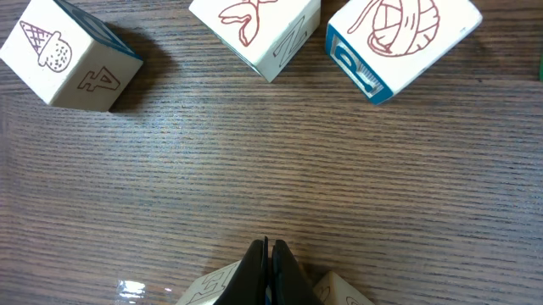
What's the camera's distance to the point at (32, 69)? (in cm)
Answer: 9.7 cm
what is distance between the ice-cream cube at (64, 51) and the point at (510, 153)
(in cm)
Answer: 16.3 cm
Not the pixel distance, the real one: how far is the fish cube at (254, 30) from the yarn-ball cube at (399, 34)? (in cm)
Answer: 4.1 cm
